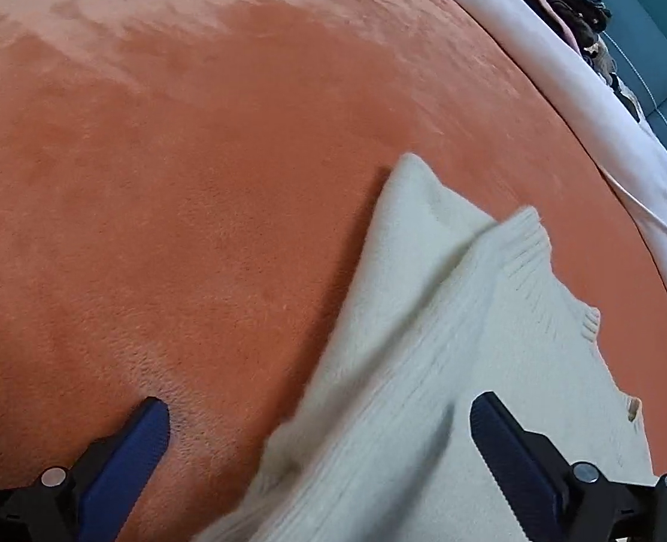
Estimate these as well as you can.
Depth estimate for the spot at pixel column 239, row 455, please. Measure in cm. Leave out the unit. 10.3
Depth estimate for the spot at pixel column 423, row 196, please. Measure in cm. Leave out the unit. 18.9
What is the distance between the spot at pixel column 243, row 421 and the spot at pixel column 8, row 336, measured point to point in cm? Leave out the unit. 8.0
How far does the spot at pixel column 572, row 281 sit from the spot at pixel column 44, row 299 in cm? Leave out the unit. 38.8
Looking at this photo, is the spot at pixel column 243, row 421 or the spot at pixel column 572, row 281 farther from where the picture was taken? spot at pixel column 572, row 281
